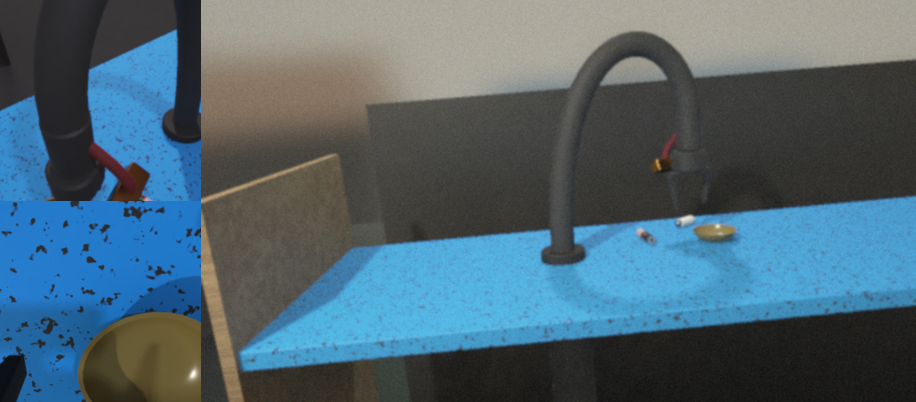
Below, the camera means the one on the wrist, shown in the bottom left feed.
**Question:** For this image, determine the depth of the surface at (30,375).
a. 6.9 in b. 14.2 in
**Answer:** a.

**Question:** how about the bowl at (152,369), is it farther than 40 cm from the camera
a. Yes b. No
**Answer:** b.

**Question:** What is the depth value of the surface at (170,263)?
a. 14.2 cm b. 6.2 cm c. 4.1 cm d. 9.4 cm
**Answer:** a.

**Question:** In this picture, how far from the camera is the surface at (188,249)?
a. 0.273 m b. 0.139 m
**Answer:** b.

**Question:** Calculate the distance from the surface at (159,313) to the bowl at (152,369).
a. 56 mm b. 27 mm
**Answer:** a.

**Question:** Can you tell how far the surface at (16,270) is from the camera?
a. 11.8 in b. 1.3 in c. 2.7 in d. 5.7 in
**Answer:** d.

